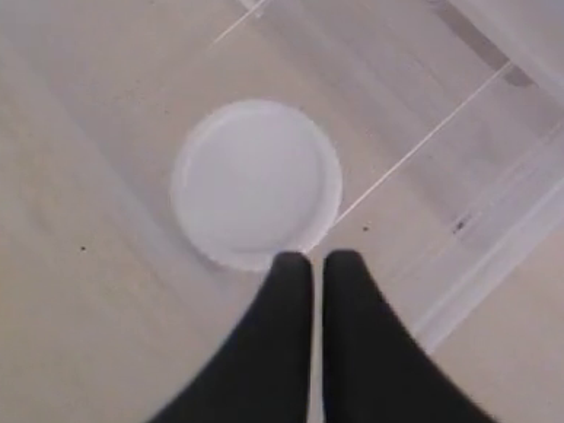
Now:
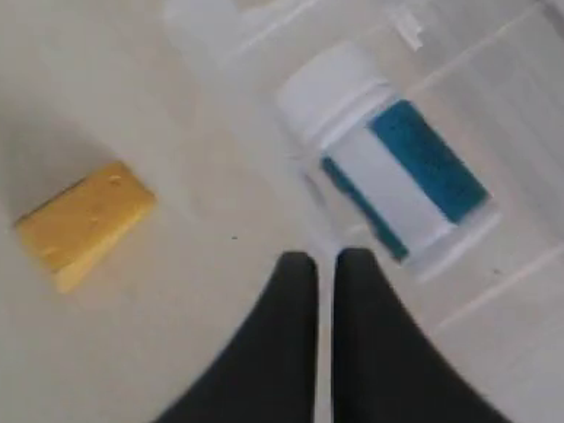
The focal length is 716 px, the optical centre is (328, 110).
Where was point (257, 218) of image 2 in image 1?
[107, 222]
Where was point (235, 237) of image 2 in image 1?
[85, 247]
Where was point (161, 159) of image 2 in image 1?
out of view
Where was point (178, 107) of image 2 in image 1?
[1, 118]
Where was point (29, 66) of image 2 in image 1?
out of view
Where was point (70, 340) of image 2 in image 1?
out of view
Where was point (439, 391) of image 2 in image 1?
on the gripper
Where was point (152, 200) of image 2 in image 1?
out of view
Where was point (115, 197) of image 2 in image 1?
out of view
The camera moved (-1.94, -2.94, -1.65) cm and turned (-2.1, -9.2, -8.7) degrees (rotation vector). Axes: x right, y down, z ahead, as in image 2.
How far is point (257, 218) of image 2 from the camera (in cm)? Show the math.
Match in image 1: (107, 222)
Lens distortion: small
With the camera's turn undone = (107, 222) rotated by (2.1, 9.2, 8.7) degrees = (217, 167)
Shift in y = 167 - 218 = -51 px
Pixels from centre = 167 - 110 = 57 px
Depth = (focal length * move down - pixels from centre * move ahead) / shift = (716 * (-2.94) - 57 * (-1.65)) / (-51) = (-2105.04 - (-94.05)) / (-51) = -2010.99 / (-51) = 39.4 cm
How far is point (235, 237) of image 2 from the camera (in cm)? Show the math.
Match in image 1: (85, 247)
Lens distortion: small
With the camera's turn undone = (85, 247) rotated by (2.1, 9.2, 8.7) degrees = (193, 187)
Shift in y = 187 - 237 = -50 px
Pixels from centre = 187 - 110 = 77 px
Depth = (focal length * move down - pixels from centre * move ahead) / shift = (716 * (-2.94) - 77 * (-1.65)) / (-50) = (-2105.04 - (-127.05)) / (-50) = -1977.99 / (-50) = 39.6 cm
